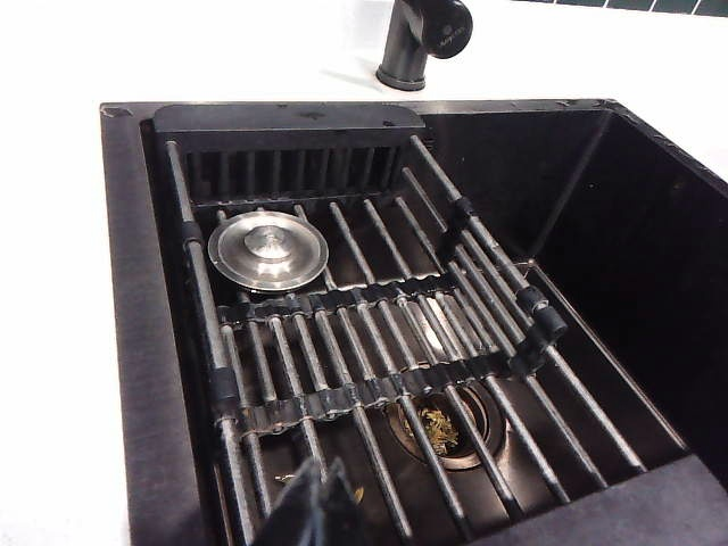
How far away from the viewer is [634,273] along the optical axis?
529 mm

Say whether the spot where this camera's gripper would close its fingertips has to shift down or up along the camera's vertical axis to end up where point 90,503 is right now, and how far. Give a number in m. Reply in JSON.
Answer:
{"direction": "down", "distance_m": 0.044}

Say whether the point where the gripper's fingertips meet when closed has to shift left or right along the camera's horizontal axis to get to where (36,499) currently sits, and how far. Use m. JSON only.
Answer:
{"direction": "left", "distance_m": 0.109}

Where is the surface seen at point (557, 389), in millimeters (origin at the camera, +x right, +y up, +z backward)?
(186, -117, -524)

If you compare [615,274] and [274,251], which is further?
[615,274]

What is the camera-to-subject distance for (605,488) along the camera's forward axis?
0.735ft

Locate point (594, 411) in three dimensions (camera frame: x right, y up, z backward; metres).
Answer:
(0.120, -0.075, -0.283)

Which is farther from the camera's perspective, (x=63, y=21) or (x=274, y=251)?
(x=63, y=21)

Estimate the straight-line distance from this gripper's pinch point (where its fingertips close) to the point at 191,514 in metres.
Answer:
0.118

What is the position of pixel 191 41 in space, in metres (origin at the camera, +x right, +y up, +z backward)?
(-0.164, 0.209, -0.467)

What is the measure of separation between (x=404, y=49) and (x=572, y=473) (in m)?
0.405

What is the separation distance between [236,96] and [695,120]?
48.7cm

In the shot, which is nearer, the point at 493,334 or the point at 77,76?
the point at 493,334

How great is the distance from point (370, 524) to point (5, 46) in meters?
0.477

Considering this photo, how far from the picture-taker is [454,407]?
0.325 m

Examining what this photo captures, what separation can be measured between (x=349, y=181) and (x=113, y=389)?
278 mm

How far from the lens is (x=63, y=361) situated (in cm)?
22.2

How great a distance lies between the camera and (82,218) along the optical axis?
28.6 cm

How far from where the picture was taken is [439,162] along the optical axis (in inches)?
19.46

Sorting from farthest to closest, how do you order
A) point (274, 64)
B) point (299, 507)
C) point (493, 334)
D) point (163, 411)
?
point (274, 64) > point (493, 334) > point (163, 411) > point (299, 507)

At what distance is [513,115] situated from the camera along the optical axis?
490mm

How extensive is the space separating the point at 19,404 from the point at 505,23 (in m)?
0.572

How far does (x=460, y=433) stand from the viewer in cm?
48.5

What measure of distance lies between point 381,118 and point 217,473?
0.994ft

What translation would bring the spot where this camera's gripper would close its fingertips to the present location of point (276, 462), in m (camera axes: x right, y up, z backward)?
(-0.066, -0.109, -0.310)

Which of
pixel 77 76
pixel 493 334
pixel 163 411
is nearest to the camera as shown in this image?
pixel 163 411

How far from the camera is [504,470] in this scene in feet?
1.493
